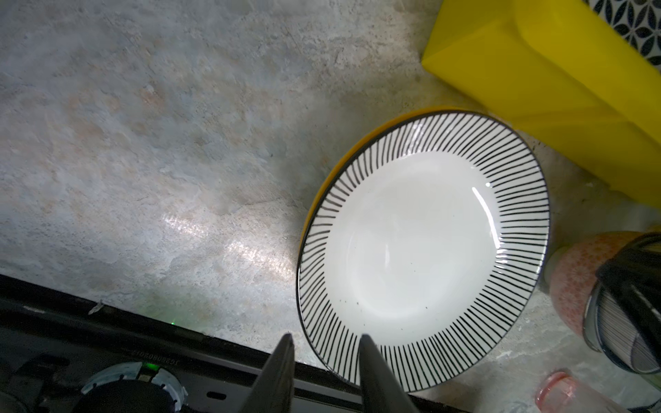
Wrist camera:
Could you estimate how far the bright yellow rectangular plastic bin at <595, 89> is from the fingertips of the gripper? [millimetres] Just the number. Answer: 166
